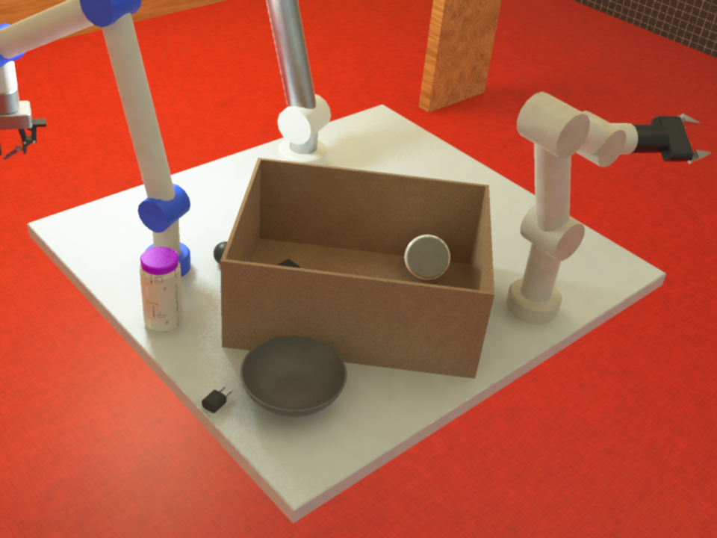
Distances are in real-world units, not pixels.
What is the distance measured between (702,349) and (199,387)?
183.6 centimetres

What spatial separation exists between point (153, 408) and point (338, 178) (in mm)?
1036

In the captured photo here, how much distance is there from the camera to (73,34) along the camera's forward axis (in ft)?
13.114

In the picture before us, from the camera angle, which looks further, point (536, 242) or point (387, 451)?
point (536, 242)

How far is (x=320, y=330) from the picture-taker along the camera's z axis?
4.402ft

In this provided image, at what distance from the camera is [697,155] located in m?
1.557

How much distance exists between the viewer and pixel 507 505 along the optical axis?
2.119 metres

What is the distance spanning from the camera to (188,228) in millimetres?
1624

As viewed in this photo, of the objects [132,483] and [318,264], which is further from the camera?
[132,483]

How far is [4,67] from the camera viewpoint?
1.432 m

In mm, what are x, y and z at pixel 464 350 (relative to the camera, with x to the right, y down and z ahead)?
(161, 125, 1340)

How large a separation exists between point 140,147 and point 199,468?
1014 mm

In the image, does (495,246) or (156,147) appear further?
(495,246)

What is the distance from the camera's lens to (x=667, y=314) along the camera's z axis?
275.6 centimetres

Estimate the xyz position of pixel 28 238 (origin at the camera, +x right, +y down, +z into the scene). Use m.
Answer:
(-1.047, -0.096, 2.789)

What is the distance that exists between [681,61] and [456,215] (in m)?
3.286

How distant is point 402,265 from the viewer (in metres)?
1.584
